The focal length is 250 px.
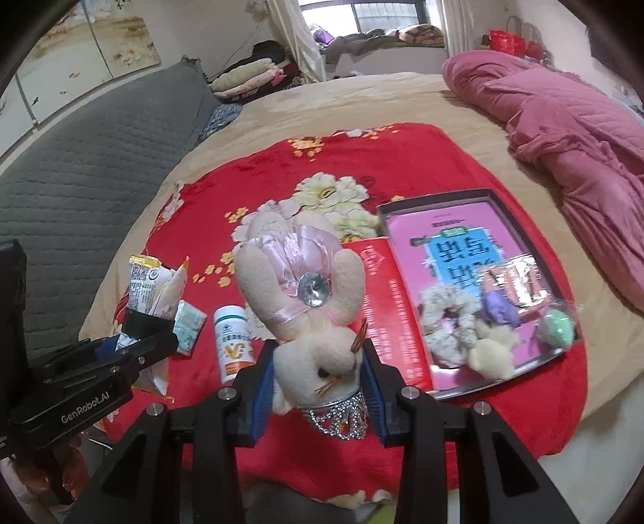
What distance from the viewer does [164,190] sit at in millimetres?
779

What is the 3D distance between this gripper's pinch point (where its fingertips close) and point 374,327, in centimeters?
9.7

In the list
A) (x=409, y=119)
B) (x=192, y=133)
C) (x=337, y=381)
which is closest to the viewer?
(x=337, y=381)

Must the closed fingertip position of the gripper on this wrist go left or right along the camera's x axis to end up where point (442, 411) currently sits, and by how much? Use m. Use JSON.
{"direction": "right", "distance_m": 0.041}

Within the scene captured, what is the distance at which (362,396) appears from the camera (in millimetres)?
98

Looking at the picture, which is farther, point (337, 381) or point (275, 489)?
point (275, 489)

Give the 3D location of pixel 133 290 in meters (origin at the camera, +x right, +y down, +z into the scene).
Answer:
(-0.139, 0.006, 0.146)

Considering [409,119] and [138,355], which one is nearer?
[138,355]

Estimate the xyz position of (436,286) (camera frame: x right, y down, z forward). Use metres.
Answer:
(0.141, 0.006, 0.273)

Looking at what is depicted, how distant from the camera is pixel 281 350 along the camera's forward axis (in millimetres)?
100

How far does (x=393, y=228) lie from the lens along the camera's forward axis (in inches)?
14.91

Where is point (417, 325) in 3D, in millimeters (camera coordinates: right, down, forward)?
(89, 40, 210)

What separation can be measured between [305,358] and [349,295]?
3.5 centimetres

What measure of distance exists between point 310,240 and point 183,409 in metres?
0.090

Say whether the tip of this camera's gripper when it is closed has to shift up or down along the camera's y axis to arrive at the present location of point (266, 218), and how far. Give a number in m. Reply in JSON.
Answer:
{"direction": "up", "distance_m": 0.069}

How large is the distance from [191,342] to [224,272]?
144 mm

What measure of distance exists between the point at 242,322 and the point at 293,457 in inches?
7.37

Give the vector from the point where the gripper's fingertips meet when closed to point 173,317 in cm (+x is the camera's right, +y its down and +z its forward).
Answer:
(-11.3, -0.9, 3.5)

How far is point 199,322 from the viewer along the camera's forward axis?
13.93 inches

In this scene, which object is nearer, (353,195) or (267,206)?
(353,195)

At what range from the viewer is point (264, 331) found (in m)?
0.332

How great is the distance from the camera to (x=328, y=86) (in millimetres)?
1165

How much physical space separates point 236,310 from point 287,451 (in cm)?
19.6

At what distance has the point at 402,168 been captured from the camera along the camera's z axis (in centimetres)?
47.5

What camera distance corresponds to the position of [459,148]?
18.71 inches

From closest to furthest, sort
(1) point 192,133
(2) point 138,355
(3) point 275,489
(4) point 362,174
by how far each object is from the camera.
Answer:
1. (2) point 138,355
2. (3) point 275,489
3. (4) point 362,174
4. (1) point 192,133

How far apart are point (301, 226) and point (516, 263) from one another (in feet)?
1.052
